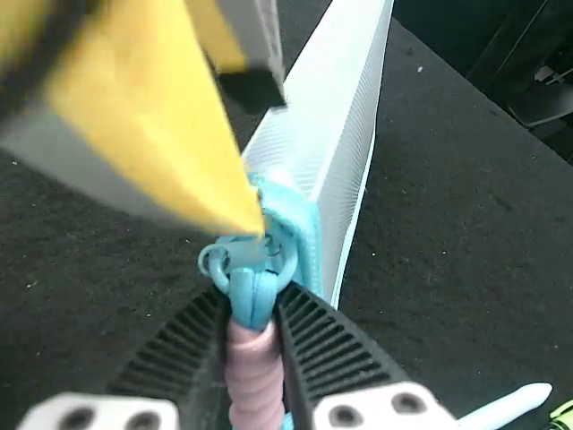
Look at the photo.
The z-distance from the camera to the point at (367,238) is 25.5 cm.
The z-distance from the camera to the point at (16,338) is 16.9 cm.
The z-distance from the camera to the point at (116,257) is 19.9 cm.
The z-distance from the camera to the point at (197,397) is 8.3 cm.
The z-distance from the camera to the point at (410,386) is 7.9 cm.
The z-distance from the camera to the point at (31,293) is 17.9 cm.
